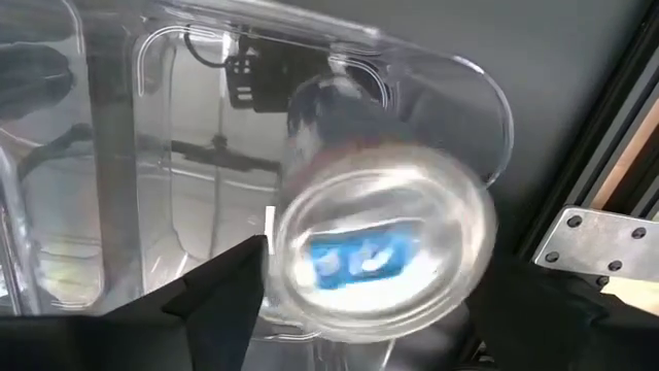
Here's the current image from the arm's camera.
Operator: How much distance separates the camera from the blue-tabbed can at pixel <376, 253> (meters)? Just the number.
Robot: 0.091
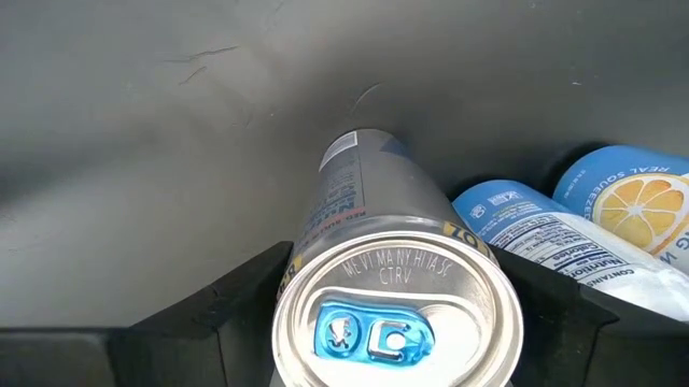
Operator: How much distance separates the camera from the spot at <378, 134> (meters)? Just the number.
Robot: 0.179
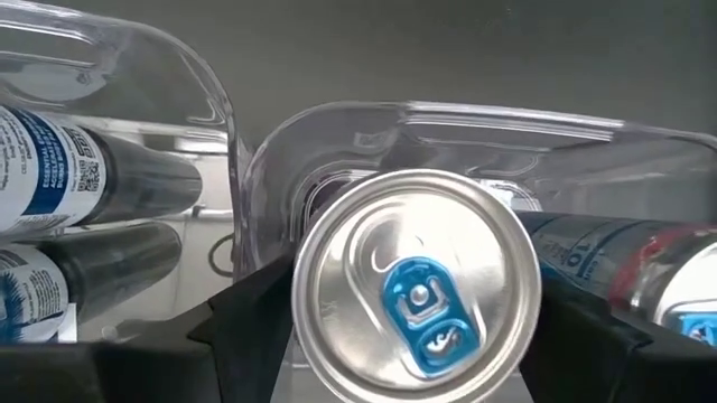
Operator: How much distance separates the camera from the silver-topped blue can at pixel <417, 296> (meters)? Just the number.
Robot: 0.077
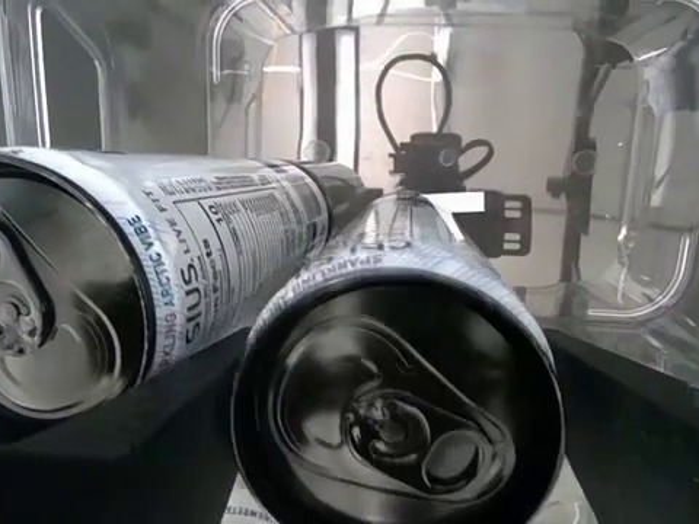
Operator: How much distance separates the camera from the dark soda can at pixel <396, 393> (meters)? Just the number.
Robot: 0.074
